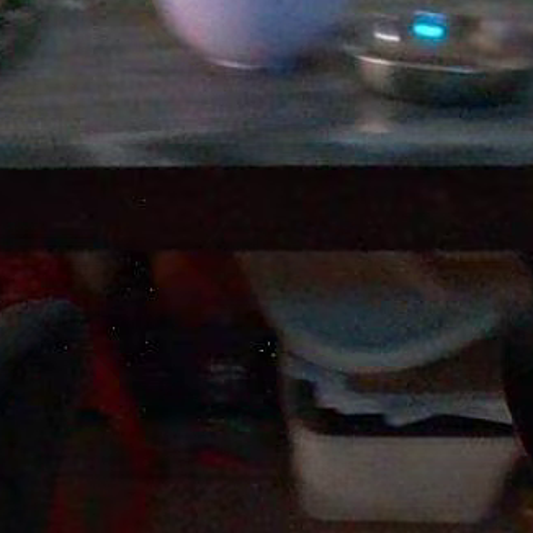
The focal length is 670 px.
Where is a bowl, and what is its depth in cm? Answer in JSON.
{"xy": [252, 7], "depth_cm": 38.6}
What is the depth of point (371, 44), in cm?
43.4
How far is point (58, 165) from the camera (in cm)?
35.2
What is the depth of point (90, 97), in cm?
41.4
